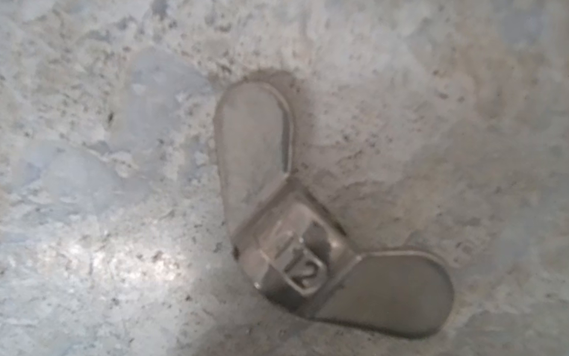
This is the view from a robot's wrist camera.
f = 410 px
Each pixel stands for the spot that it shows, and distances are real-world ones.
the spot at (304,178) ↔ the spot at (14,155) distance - 6 cm
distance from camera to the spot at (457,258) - 9 cm
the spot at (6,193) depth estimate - 9 cm
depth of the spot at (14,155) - 8 cm
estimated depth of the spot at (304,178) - 8 cm
